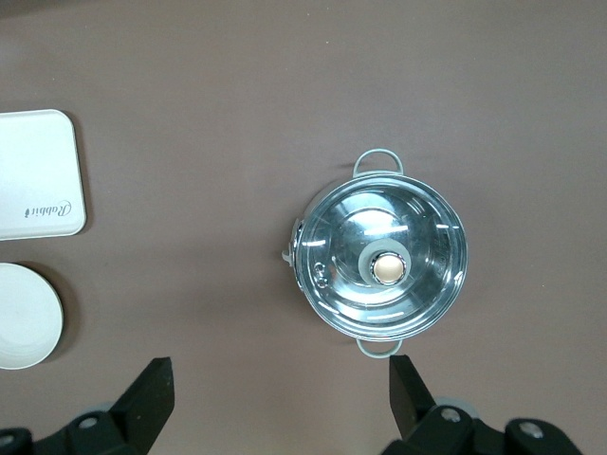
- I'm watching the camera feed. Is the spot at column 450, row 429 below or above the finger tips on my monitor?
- In the photo, the spot at column 450, row 429 is below the finger tips.
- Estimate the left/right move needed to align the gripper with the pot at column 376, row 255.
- 105 millimetres to the right, more or less.
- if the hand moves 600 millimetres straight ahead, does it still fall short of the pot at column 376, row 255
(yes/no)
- no
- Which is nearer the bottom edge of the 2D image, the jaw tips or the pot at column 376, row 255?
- The jaw tips are nearer the bottom of the 2D image than the pot at column 376, row 255.
